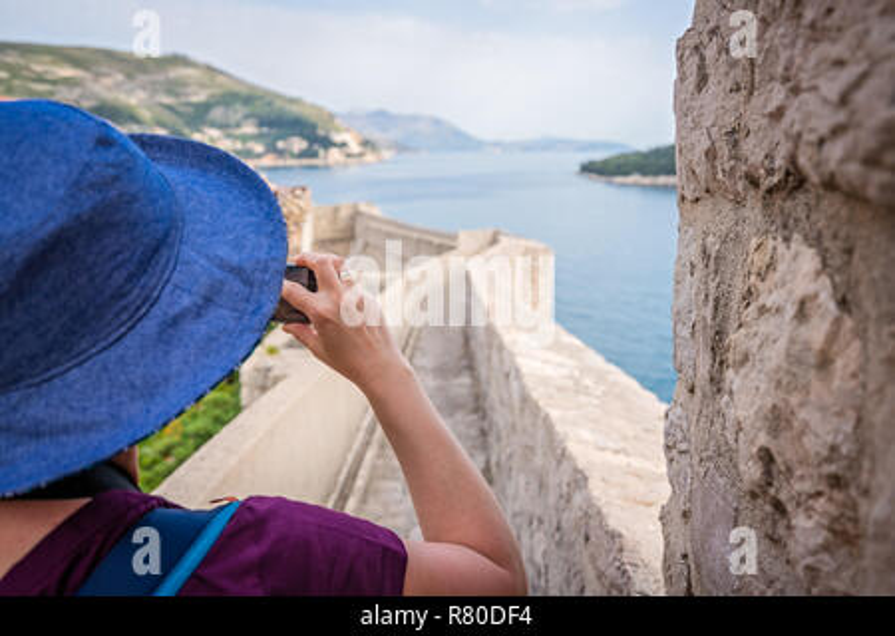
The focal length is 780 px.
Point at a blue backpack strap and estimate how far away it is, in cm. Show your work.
Location: (170, 547)
Opposite edges: (78, 595), (237, 505)
Span in the image = √((237 − 78)² + (595 − 505)²) = 183 px
Real span ≈ 14.9 cm
Depth = focal length × real span ÷ span in the image = 780 × 14.9 ÷ 183 = 63.5 cm
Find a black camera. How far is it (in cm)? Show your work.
Location: (303, 281)
Opposite edges: (287, 320), (305, 267)
Span in the image = √((305 − 287)² + (320 − 267)²) = 56 px
Real span ≈ 5.8 cm
Depth = focal length × real span ÷ span in the image = 780 × 5.8 ÷ 56 = 80.8 cm
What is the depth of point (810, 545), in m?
0.669
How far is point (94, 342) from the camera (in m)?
0.649
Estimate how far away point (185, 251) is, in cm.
70.8
